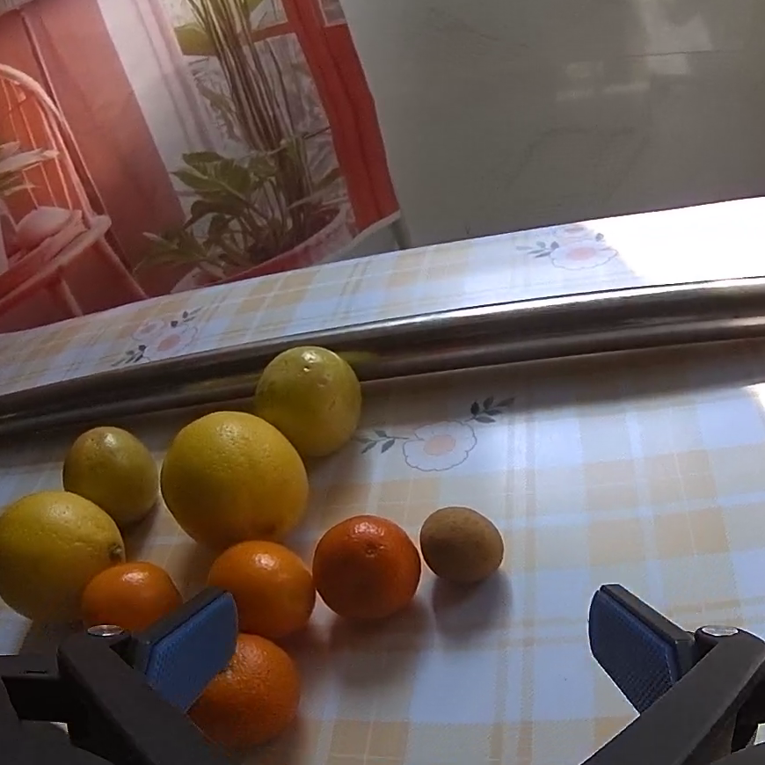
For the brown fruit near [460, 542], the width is three centimetres.
